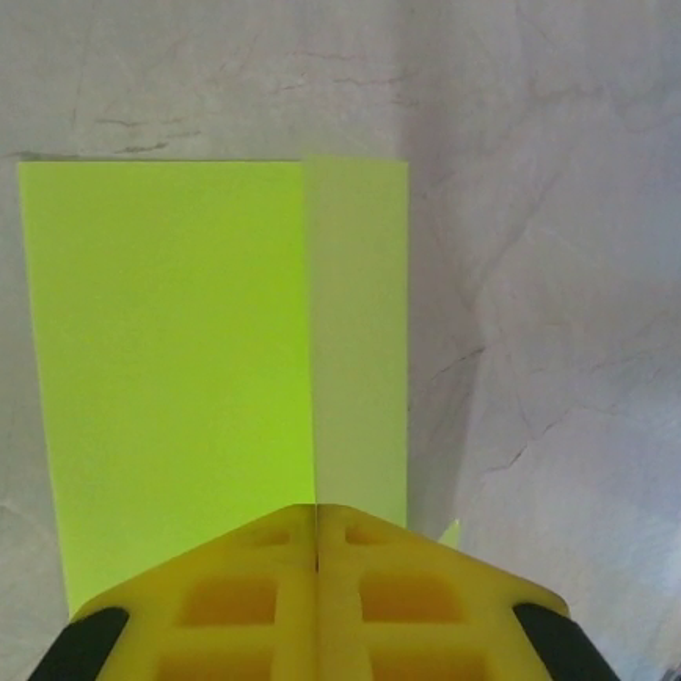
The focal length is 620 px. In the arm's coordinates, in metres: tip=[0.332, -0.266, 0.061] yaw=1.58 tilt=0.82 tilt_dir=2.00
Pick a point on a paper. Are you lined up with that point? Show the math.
Paper: at (179, 336)
Where the gripper would land if lowered vertically: (174, 465)
Offset right in the image ≈ 0.001 m
Offset up in the image ≈ 0.026 m
Image right, in the arm's axes = (cos(yaw), sin(yaw)) = (cos(1.58), sin(1.58)) = (-0.009, 1.000)
Image up, in the arm's axes = (-sin(yaw), cos(yaw)) = (-1.000, -0.009)
Move = offset right * image right + offset up * image up = 0.001 * (-0.009, 1.000) + 0.026 * (-1.000, -0.009) = (-0.026, 0.001) m
Goal = tip + move = (0.332, -0.266) + (-0.026, 0.001) = (0.306, -0.265) m
Length of the move = sqrt((-0.026)^2 + 0.001^2) = 0.026 m
Lined up (within 0.02 m)? 0.026 >= 0.02, so no
